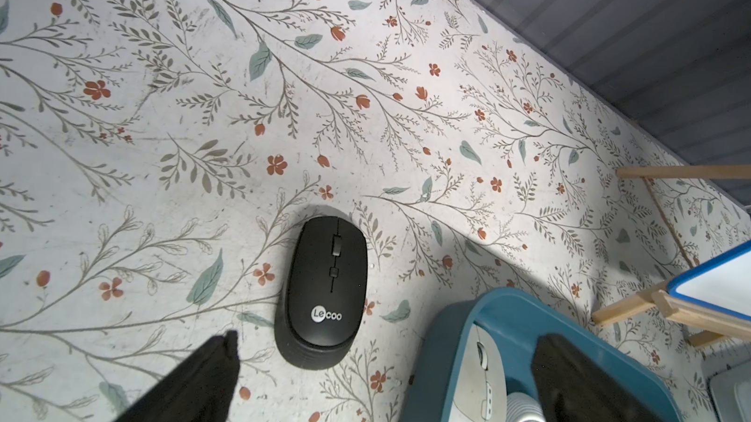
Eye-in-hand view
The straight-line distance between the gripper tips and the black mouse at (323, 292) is 0.128 m.
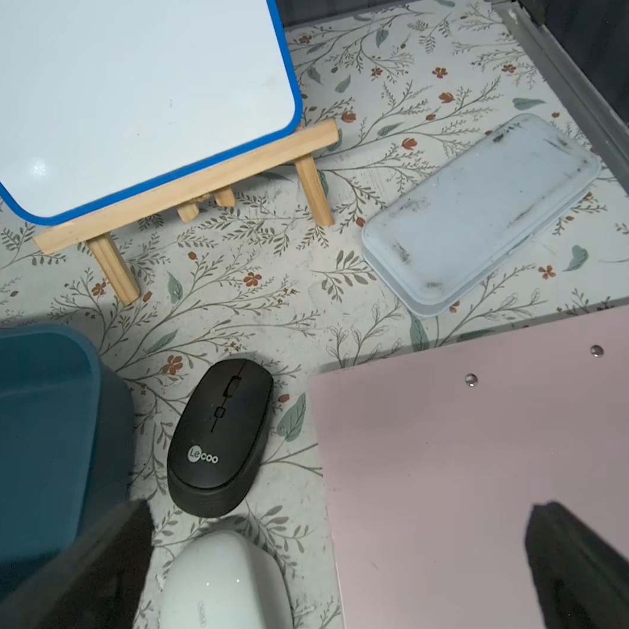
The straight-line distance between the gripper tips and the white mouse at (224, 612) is 0.174 m.
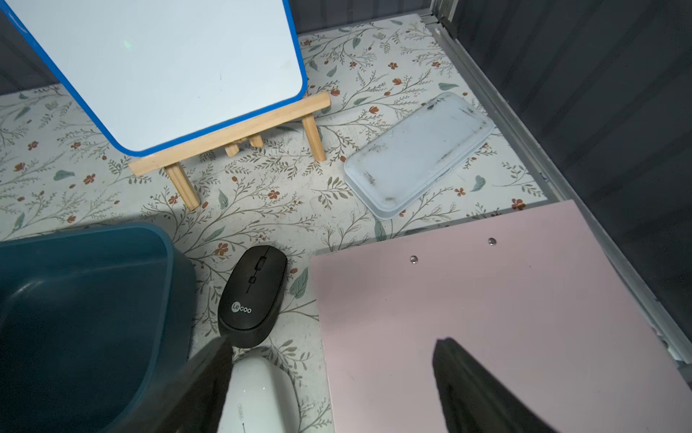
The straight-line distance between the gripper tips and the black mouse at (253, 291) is 0.175 m.
